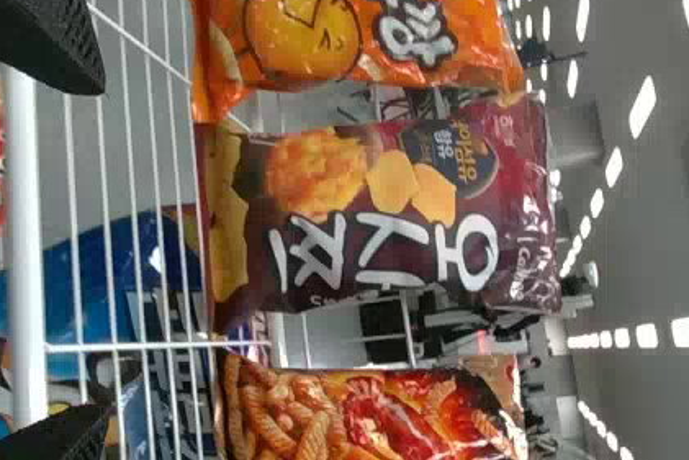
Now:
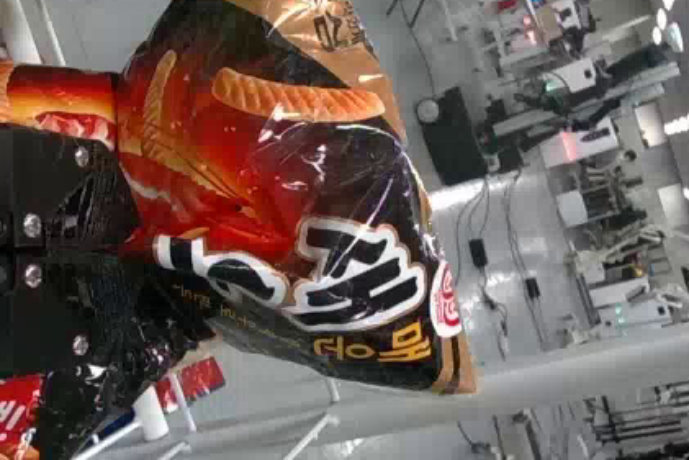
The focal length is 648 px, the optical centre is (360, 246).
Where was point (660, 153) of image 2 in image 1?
[562, 363]
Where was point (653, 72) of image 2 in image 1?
[571, 300]
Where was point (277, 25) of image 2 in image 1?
[497, 391]
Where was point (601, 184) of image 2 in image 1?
hidden
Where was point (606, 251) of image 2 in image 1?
hidden
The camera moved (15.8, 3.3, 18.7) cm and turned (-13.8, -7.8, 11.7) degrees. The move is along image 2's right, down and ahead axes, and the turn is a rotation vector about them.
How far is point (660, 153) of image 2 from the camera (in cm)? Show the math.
Same point in image 1: (562, 363)
Lens distortion: small
With the camera's turn undone = (562, 363) rotated by (13.8, 7.8, -11.7) degrees = (666, 154)
Parallax in x = 666 - 660 = 6 px, too small to triangulate
Depth by eye ≈ 608.7 cm
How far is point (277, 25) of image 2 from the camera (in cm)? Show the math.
Same point in image 1: (497, 391)
Lens distortion: small
With the camera's turn undone = (497, 391) rotated by (13.8, 7.8, -11.7) degrees = (600, 196)
Parallax in x = 600 - 277 = 323 px
Pixels from centre = 600 - 360 = 240 px
Depth = (focal length · move right - pixels from centre · move ahead) / parallax = (648 · 15.8 - 240 · 18.7) / 323 = (10238.4 - 4488) / 323 = 5750.4 / 323 = 17.8 cm
